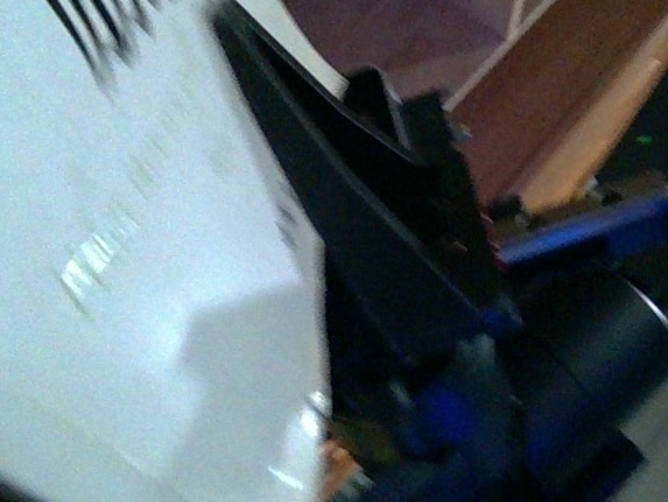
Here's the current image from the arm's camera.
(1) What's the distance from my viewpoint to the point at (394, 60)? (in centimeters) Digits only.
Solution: 81.5
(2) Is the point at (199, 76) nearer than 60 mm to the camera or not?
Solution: No.
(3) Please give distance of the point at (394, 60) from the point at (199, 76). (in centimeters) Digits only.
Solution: 73.2
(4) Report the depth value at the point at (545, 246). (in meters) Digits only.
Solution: 0.189
